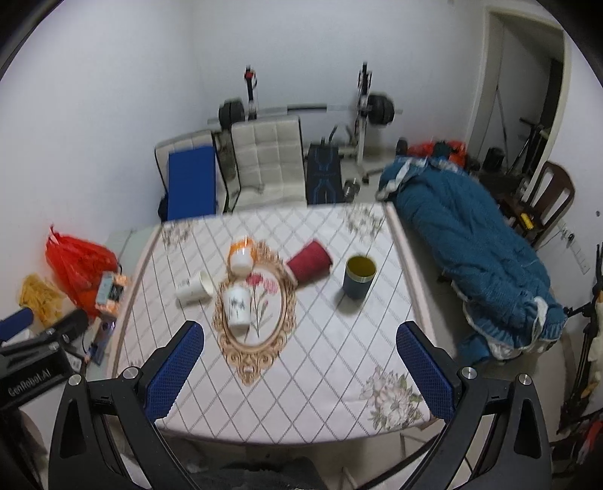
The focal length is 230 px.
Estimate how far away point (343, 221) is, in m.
0.77
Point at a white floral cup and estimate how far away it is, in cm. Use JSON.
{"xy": [238, 305], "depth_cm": 53.2}
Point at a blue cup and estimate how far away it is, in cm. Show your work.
Pixel: (359, 277)
Opposite edges: (344, 275), (373, 280)
Size in the image = sqrt((373 - 344)**2 + (280 - 275)**2) = 29 px
True size ~ 6.8 cm
Depth = focal length * true size / size in the image = 230 * 6.8 / 29 = 53.9 cm
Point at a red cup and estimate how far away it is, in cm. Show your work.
Pixel: (309, 261)
Opposite edges: (292, 277), (327, 251)
Size in the image = sqrt((327 - 292)**2 + (277 - 251)**2) = 44 px
True size ~ 11.0 cm
Depth = focal length * true size / size in the image = 230 * 11.0 / 44 = 57.5 cm
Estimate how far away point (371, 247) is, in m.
0.69
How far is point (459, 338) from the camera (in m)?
1.16
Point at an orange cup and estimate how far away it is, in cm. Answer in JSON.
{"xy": [241, 254], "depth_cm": 61.8}
